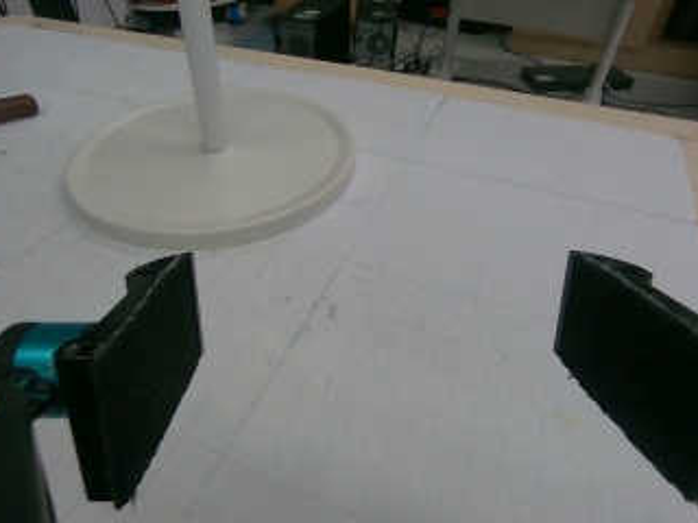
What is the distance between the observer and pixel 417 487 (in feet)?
0.595

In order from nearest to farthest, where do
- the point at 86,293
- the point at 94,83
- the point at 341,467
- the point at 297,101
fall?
1. the point at 341,467
2. the point at 86,293
3. the point at 297,101
4. the point at 94,83

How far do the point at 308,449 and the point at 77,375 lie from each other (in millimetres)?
143

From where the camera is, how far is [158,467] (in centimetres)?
18.2

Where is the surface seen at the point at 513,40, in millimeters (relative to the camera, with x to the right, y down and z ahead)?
(868, -1171, 2528)

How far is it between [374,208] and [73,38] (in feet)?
1.632

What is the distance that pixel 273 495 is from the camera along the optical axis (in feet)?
0.580

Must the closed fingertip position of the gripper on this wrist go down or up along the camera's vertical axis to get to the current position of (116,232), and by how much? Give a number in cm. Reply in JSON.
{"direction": "up", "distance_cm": 2.4}

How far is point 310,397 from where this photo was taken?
20.8 cm

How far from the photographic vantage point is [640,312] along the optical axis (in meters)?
0.080

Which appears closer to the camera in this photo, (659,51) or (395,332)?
(395,332)

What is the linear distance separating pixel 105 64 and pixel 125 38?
0.091m

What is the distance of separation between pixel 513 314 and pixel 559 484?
0.286 feet

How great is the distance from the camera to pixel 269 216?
0.939ft

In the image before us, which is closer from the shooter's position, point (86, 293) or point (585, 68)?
point (86, 293)

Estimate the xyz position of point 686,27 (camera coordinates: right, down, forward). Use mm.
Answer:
(1459, -1018, 2103)

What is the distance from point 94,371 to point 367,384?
16.3 cm

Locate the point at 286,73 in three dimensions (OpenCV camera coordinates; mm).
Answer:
(-65, -197, 491)

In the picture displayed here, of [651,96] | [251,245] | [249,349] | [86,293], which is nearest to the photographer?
[249,349]

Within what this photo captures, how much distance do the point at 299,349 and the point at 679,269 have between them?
223mm

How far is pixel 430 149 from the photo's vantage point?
1.232ft

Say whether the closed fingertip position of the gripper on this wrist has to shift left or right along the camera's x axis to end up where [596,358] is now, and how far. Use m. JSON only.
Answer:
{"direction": "right", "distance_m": 0.043}

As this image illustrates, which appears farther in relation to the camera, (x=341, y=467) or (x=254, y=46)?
(x=254, y=46)

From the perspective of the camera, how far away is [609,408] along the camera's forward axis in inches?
3.48

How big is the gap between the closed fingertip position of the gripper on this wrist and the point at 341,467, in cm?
10.5

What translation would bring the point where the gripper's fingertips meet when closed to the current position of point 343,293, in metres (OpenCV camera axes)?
(-0.007, 0.011, 0.144)

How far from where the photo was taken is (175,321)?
3.46 inches
